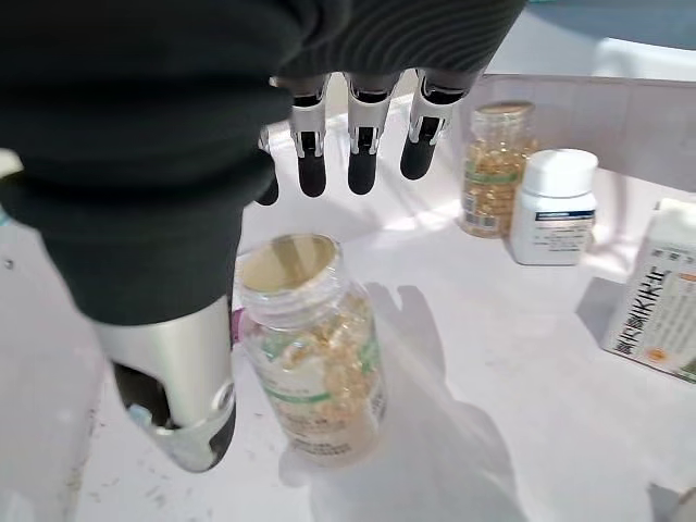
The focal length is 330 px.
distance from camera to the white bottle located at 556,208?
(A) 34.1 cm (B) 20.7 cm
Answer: B
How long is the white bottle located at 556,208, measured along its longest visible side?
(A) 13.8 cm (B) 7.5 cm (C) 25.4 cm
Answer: B
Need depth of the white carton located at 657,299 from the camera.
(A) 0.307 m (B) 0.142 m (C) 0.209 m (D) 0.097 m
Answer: B
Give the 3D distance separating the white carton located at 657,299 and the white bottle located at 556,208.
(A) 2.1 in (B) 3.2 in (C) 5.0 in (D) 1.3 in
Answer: B
